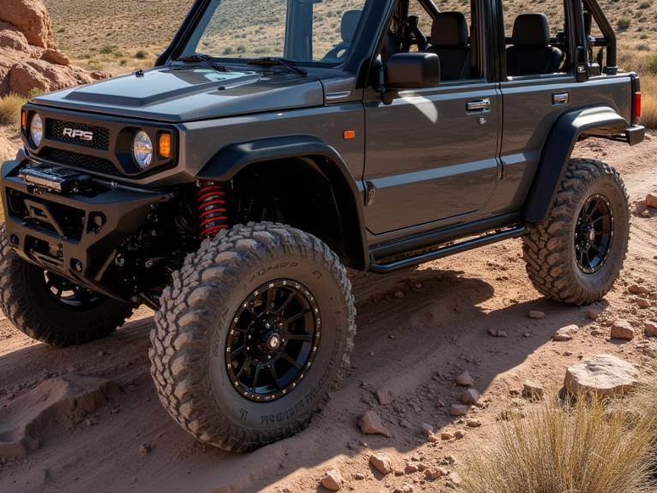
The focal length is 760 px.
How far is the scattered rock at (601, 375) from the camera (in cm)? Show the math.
Edges: (565, 374), (639, 375)
Physical size ≈ 37.2 cm
Size in the image = sqrt((639 - 565)^2 + (375 - 374)^2) = 74 px
Depth = focal length * physical size / size in the image = 760 * 37.2 / 74 = 382.1 cm
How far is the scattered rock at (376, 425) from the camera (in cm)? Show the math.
Edges: (358, 427), (387, 427)
Physical size ≈ 13.8 cm
Size in the image = 387 - 358 = 29 px
Depth = focal length * physical size / size in the image = 760 * 13.8 / 29 = 361.7 cm
